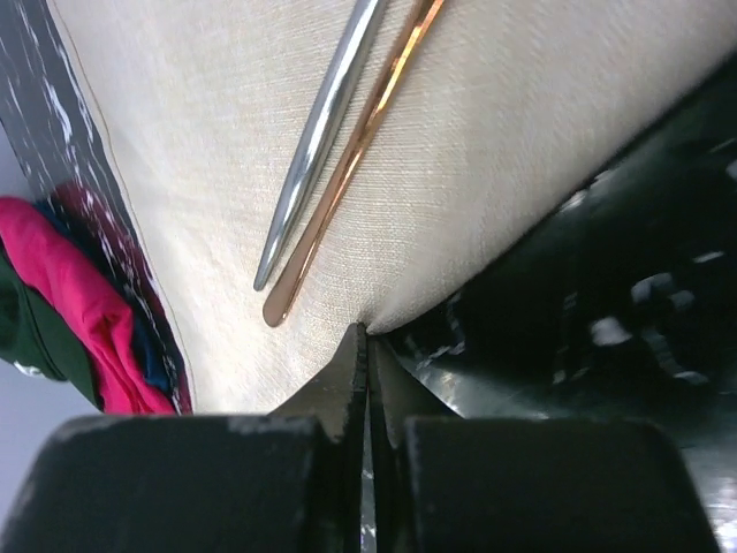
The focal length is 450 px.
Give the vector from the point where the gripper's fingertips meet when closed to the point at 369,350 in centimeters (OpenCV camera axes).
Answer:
(0.1, 0.0, -2.6)

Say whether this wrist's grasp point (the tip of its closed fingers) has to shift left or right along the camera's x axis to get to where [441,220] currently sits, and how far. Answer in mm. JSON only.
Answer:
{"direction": "right", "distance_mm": 19}

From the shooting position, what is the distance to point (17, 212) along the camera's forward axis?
43.0 cm

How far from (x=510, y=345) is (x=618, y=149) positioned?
0.052m

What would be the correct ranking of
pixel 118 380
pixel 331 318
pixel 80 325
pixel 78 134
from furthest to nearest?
pixel 118 380 > pixel 80 325 > pixel 78 134 > pixel 331 318

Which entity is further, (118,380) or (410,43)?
(118,380)

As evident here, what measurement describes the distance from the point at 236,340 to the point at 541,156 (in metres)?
0.187

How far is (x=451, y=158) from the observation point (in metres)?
0.102

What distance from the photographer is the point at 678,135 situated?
0.238 ft

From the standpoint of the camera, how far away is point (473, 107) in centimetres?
9.4

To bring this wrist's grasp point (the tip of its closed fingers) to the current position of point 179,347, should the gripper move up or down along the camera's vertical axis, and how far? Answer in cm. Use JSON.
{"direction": "down", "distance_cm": 2.8}

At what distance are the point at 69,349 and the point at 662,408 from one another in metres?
0.506

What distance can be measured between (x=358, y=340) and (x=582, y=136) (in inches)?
3.05

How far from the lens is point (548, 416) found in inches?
4.46

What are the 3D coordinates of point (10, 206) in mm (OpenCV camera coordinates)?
(-357, -74, 440)

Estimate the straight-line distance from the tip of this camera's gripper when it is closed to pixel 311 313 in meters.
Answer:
0.030

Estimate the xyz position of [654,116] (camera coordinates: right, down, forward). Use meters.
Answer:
(0.047, -0.027, 0.074)

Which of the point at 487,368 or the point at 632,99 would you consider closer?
the point at 632,99

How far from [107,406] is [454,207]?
0.479 meters

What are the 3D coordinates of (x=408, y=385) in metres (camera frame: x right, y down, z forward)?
(0.007, 0.022, 0.095)

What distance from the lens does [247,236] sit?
181mm

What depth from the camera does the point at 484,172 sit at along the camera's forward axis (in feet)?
0.321

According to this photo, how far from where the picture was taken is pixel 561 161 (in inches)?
3.40

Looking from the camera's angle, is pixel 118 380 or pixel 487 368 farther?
pixel 118 380

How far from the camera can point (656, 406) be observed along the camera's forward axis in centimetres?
9.2

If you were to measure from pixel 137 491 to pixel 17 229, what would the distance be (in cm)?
50.4

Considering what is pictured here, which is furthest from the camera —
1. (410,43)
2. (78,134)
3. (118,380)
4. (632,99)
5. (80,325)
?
(118,380)
